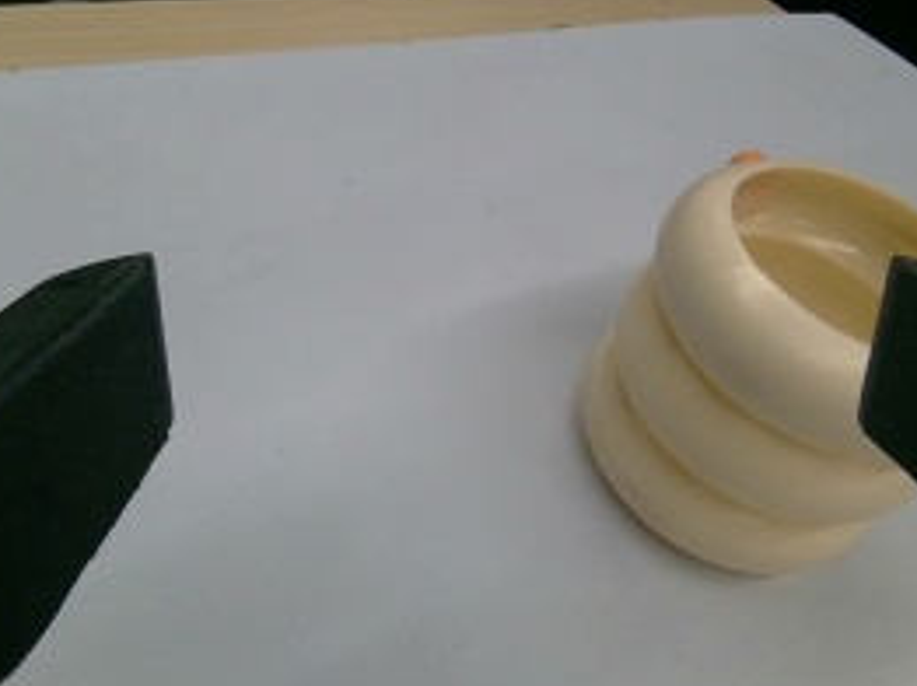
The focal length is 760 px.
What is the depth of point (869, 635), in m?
0.237
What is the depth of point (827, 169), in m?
0.237
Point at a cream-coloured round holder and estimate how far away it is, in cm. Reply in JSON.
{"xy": [747, 467], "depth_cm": 20.4}
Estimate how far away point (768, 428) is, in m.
0.197
